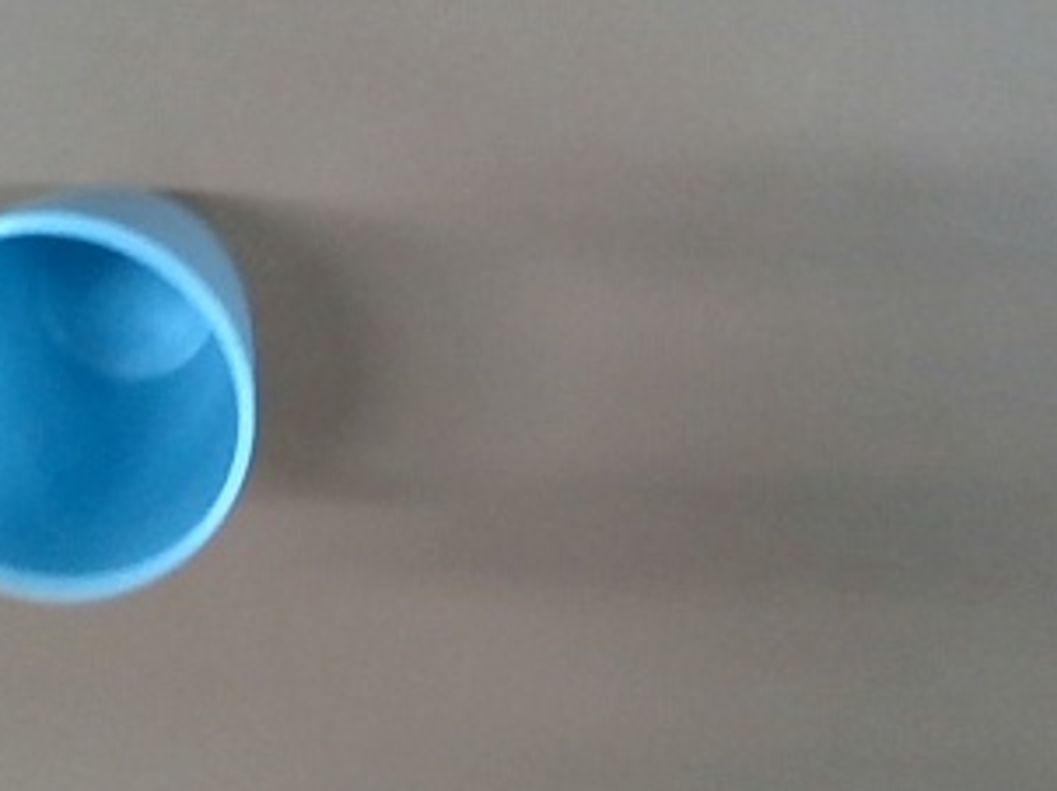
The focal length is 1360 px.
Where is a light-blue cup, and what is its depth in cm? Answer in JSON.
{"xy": [57, 369], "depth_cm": 36.2}
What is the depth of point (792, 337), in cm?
37.8
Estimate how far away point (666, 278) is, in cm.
37.1
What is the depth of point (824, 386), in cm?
38.2
